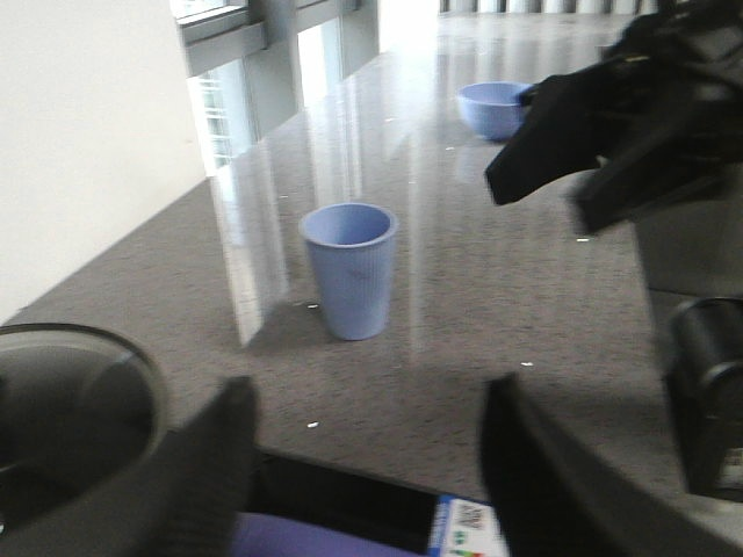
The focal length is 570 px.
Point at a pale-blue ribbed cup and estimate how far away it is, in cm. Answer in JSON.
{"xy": [350, 270], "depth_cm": 48.4}
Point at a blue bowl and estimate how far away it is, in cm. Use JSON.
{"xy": [493, 107], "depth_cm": 91.6}
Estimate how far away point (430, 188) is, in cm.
81.0
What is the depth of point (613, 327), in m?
0.533
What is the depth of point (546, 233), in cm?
69.0
